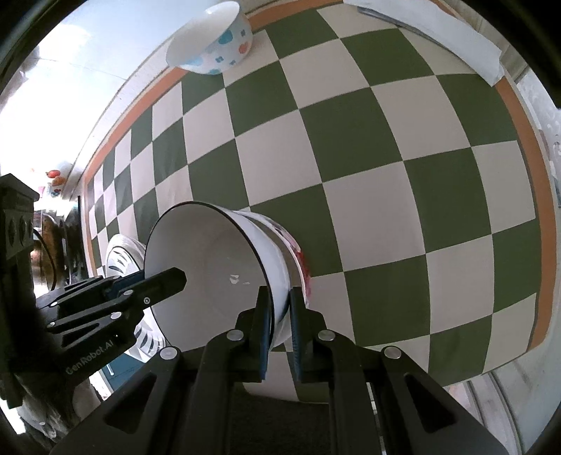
Comparing the spot at 118,237 and the spot at 174,386, the more distant object is the spot at 118,237.
Comparing the spot at 342,111 and the spot at 291,365, the more distant object is the spot at 291,365.
Comparing the spot at 365,244 and the spot at 124,155, the more distant object is the spot at 124,155.
Along the camera's viewing axis, the spot at 149,74 is 26.1 cm out.
The segment joining the spot at 291,365 and the spot at 365,244 has a length of 15.5 cm.
Between the spot at 174,386 and the spot at 124,155, the distance is 43.0 cm.
The estimated distance from the spot at 118,237 to the spot at 149,74 is 30.7 cm.
